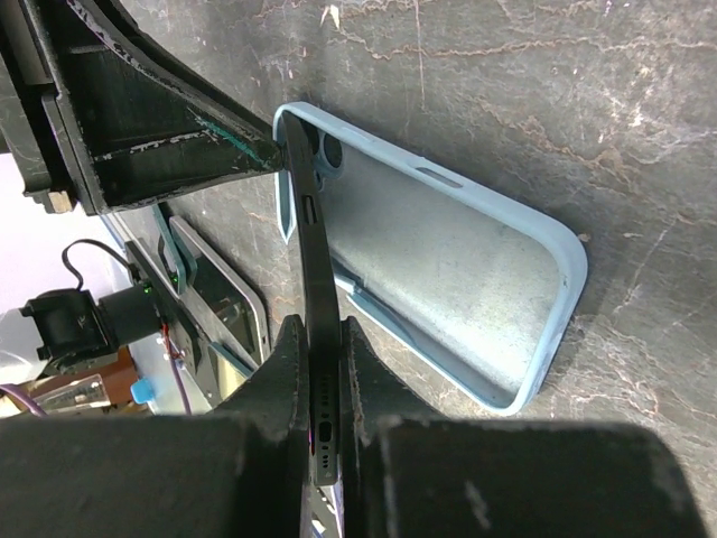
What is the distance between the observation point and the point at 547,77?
131mm

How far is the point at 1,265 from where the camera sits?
726 millimetres

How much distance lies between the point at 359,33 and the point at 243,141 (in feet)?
0.224

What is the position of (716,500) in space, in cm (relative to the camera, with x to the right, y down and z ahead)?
(9.7, 6.3, 13.6)

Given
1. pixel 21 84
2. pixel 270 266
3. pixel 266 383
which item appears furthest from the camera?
pixel 270 266

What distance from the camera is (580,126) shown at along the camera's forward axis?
0.129m

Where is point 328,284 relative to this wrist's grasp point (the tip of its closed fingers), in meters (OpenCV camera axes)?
(0.002, -0.013, -0.025)

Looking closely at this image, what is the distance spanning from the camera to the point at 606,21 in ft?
0.380

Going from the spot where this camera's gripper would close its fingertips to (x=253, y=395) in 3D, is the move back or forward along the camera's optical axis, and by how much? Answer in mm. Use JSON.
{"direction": "back", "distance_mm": 64}

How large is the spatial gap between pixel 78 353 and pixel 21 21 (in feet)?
1.342

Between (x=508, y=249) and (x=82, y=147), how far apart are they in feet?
0.523

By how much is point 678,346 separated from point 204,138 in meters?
0.185

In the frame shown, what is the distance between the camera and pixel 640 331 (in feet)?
0.444

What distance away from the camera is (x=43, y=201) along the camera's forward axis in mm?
179

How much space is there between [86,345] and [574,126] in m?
0.513

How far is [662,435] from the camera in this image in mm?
141

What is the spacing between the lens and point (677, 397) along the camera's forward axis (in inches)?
5.27

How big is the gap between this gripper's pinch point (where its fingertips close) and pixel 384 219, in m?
0.067

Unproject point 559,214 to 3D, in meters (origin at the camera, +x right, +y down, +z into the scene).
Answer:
(0.058, -0.016, 0.142)

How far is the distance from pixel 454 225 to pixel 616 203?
0.182 feet

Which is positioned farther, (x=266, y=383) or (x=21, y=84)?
(x=21, y=84)

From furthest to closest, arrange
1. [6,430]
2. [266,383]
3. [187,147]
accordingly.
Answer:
1. [187,147]
2. [266,383]
3. [6,430]

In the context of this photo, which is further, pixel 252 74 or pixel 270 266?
pixel 270 266

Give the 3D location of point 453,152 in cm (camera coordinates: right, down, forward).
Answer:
(3.1, -3.9, 16.4)

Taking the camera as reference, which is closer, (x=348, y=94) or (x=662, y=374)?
(x=662, y=374)

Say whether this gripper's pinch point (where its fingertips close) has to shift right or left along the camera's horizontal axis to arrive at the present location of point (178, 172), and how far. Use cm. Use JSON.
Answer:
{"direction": "left", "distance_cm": 7.0}

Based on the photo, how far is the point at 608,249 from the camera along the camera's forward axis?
0.441 feet
